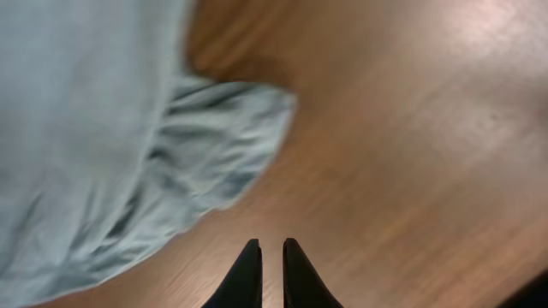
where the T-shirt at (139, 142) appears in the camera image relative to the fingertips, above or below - Above.
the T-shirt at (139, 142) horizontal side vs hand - Left.
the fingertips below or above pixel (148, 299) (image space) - Above.
